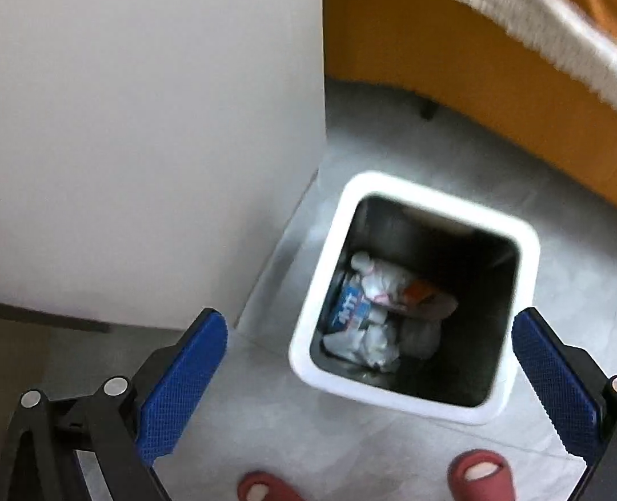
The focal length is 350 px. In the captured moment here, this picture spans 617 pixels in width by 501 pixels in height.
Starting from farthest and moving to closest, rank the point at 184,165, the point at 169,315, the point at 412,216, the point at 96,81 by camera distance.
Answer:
the point at 412,216
the point at 169,315
the point at 184,165
the point at 96,81

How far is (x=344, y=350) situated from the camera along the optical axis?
0.531 m

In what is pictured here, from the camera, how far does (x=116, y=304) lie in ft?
0.733

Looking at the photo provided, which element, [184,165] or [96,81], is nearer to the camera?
[96,81]

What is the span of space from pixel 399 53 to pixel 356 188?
28.0 cm

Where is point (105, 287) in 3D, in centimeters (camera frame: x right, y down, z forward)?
(-13.6, 2.7, 20.5)

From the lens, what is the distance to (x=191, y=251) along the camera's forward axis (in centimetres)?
30.4

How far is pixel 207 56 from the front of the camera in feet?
0.627

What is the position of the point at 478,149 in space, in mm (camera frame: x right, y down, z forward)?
(347, -205, 641)

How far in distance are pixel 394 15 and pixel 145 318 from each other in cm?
45.7

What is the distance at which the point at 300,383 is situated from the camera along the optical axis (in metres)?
0.567

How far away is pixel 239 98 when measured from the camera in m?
0.253

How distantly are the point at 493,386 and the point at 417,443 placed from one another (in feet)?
1.058

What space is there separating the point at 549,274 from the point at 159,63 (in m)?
0.700

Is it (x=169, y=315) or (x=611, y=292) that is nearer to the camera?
(x=169, y=315)

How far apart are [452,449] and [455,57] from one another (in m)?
0.640

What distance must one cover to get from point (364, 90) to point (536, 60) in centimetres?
42.0

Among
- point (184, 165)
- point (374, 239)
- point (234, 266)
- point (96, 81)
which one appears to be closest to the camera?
point (96, 81)

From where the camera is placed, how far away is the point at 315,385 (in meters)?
0.291

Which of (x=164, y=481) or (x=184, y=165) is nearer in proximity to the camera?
(x=184, y=165)

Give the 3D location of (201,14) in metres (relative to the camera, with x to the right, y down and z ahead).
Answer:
(-0.067, -0.131, 0.161)

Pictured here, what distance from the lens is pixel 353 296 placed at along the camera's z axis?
0.558 meters

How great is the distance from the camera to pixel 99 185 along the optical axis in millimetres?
166
